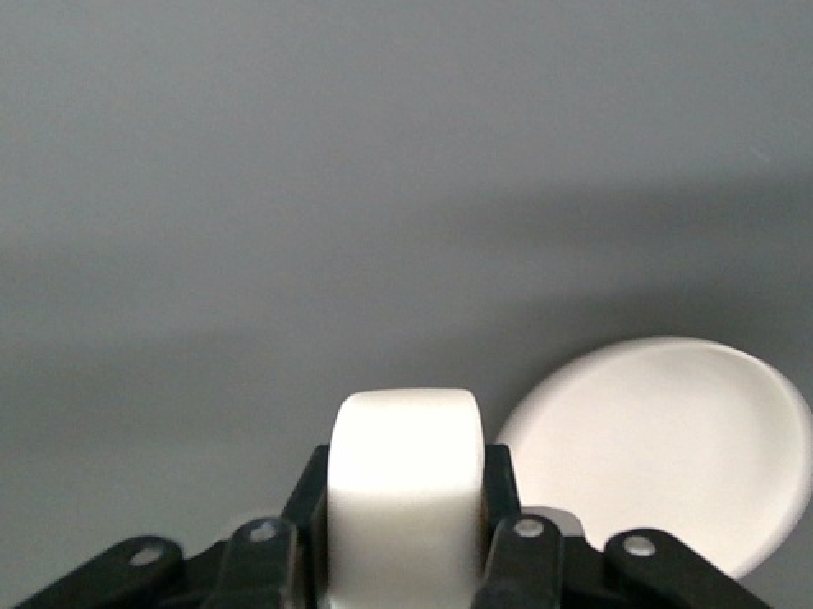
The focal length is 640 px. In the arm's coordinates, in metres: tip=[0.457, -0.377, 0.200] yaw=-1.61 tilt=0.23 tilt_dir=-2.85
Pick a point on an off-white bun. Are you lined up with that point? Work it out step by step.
Off-white bun: at (404, 509)
Spot straight below the gripper: (413, 508)
Gap right in the image ≈ -0.001 m
Gap up in the image ≈ 0.023 m
Image right, in the arm's axes = (cos(yaw), sin(yaw)) = (cos(-1.61), sin(-1.61)) = (-0.039, -0.999)
Image up, in the arm's axes = (-sin(yaw), cos(yaw)) = (0.999, -0.039)
Move = gap right * image right + gap up * image up = -0.001 * (-0.039, -0.999) + 0.023 * (0.999, -0.039) = (0.023, 0.000) m
Target = tip + move = (0.457, -0.377) + (0.023, 0.000) = (0.480, -0.377) m
Length of the move = sqrt(0.023^2 + 0.000^2) = 0.023 m
Lined up (within 0.02 m)? 0.023 >= 0.02, so no
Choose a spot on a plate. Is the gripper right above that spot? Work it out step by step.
Plate: at (680, 452)
Spot straight below the gripper: (413, 508)
Gap right in the image ≈ 0.174 m
Gap up in the image ≈ -0.134 m, ignoring height (the point only appears above the landing spot because of the viewpoint)
Image right, in the arm's axes = (cos(yaw), sin(yaw)) = (cos(-1.61), sin(-1.61)) = (-0.039, -0.999)
Image up, in the arm's axes = (-sin(yaw), cos(yaw)) = (0.999, -0.039)
Move = gap right * image right + gap up * image up = 0.174 * (-0.039, -0.999) + (-0.134) * (0.999, -0.039) = (-0.141, -0.169) m
Target = tip + move = (0.457, -0.377) + (-0.141, -0.169) = (0.316, -0.546) m
Length of the move = sqrt((-0.141)^2 + (-0.169)^2) = 0.220 m
Lined up (within 0.02 m)? 0.220 >= 0.02, so no
